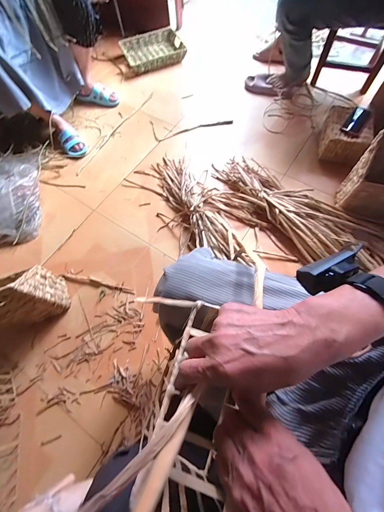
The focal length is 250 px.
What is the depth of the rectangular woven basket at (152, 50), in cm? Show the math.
Edges: (124, 58), (183, 43)
Physical size ≈ 35.4 cm
Size in the image = √((183 - 124)² + (58 - 43)²) = 61 px
Depth = focal length · physical size / size in the image = 250 · 35.4 / 61 = 145.1 cm
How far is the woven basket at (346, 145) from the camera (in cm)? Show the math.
Edges: (346, 106), (346, 165)
Physical size ≈ 25.9 cm
Size in the image = 165 - 106 = 59 px
Depth = focal length · physical size / size in the image = 250 · 25.9 / 59 = 109.7 cm
